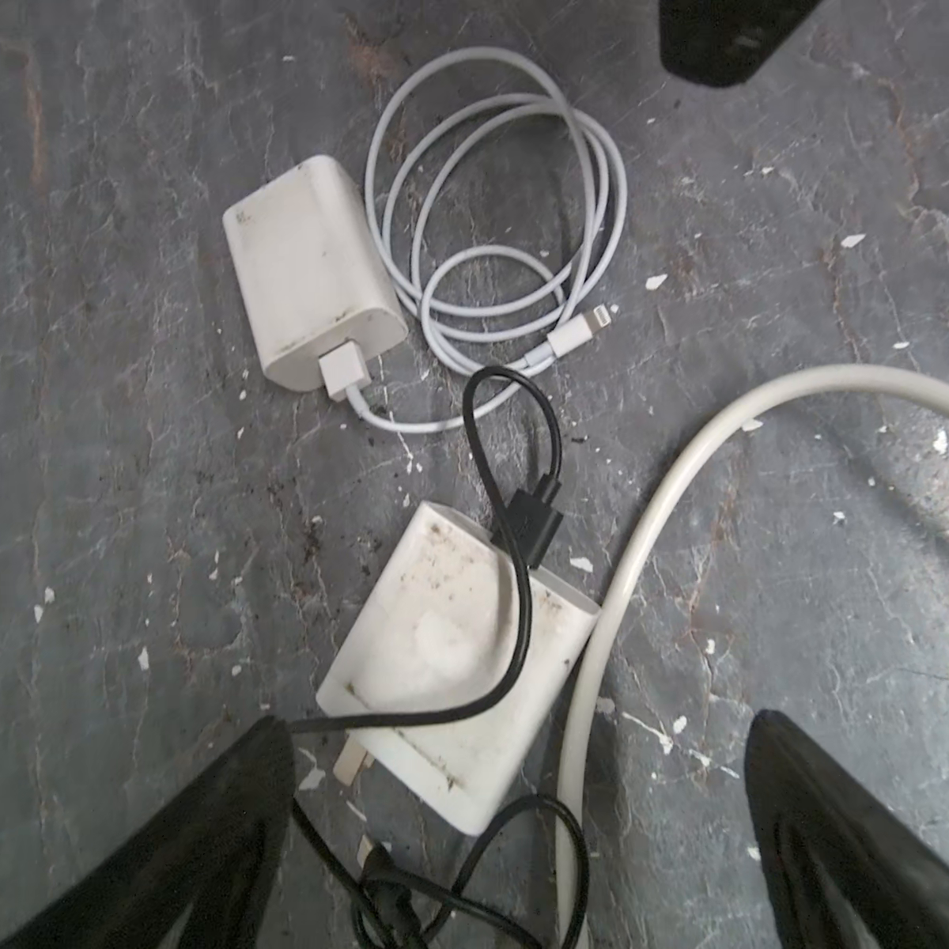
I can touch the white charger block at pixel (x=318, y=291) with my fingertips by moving six centimetres to the left, five centimetres up and eleven centimetres forward.
